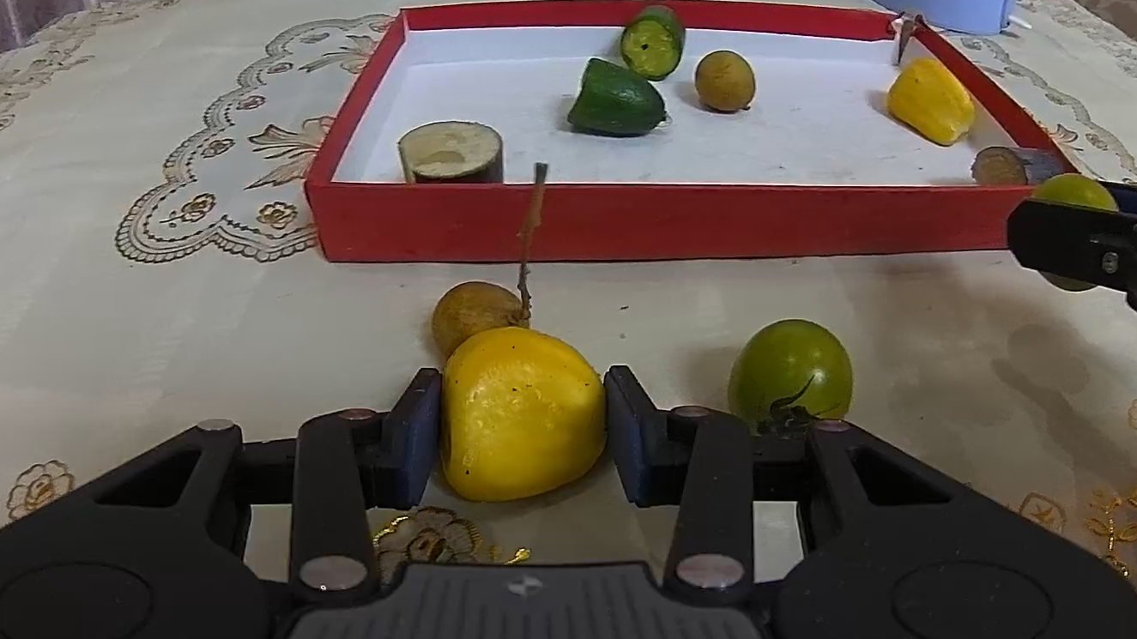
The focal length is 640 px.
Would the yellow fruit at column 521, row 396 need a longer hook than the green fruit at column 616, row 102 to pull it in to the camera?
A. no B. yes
A
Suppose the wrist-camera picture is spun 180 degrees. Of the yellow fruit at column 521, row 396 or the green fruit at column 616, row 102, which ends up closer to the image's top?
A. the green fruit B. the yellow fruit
B
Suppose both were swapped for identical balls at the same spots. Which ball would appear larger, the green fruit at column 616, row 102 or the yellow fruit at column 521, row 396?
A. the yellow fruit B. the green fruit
A
